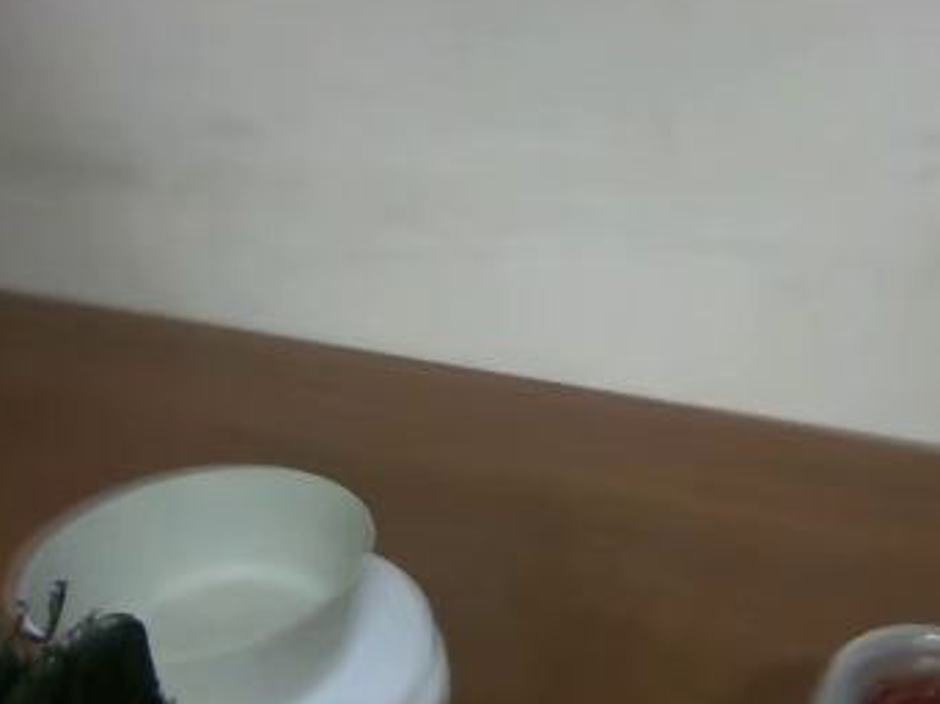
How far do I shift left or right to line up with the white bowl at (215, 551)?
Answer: 16.4cm left
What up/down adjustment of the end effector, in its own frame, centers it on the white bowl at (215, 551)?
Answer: 16.7cm down
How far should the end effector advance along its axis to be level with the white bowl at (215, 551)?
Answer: 23.4cm
